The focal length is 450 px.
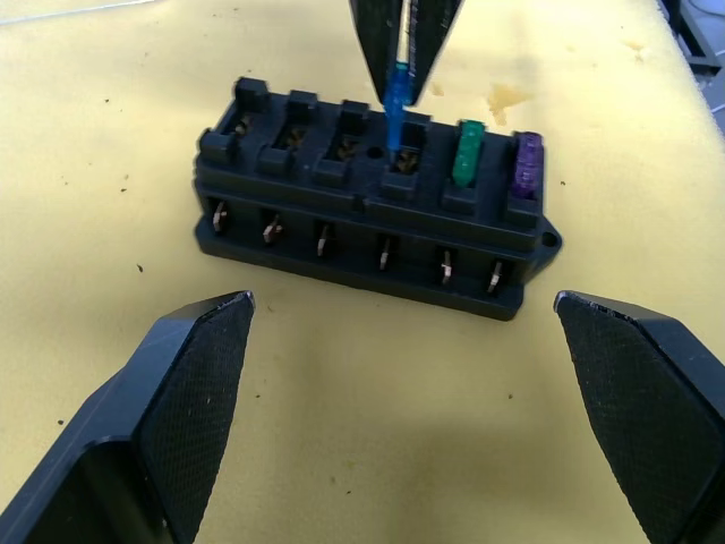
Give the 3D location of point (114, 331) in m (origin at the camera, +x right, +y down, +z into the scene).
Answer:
(-0.066, 0.015, 0.120)

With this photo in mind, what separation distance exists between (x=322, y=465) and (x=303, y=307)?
4.4 centimetres

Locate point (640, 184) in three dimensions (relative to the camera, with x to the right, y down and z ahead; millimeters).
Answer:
(99, -32, 155)

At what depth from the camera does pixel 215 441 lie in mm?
80

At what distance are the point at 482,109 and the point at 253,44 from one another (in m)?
0.10

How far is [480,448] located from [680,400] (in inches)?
1.98

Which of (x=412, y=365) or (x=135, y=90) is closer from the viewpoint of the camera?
(x=412, y=365)

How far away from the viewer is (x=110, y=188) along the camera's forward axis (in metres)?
0.15

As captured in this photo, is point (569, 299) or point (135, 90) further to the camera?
point (135, 90)

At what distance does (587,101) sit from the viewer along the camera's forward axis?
0.18 meters

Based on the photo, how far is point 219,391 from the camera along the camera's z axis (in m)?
0.08

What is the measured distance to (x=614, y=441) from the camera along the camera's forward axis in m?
0.08

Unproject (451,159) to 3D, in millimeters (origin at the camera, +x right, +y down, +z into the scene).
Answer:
(25, -32, 122)

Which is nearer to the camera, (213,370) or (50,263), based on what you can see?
(213,370)

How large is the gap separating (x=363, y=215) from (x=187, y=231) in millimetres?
59

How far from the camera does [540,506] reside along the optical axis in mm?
94

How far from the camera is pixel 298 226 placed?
126 millimetres

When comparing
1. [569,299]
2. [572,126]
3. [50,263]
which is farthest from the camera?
[572,126]

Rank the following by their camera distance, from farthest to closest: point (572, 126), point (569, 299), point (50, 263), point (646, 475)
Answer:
point (572, 126) > point (50, 263) > point (569, 299) > point (646, 475)

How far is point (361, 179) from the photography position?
0.386ft

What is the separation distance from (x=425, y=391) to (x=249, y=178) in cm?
7.0

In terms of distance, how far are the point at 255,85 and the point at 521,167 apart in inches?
2.99

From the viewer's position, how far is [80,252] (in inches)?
5.22
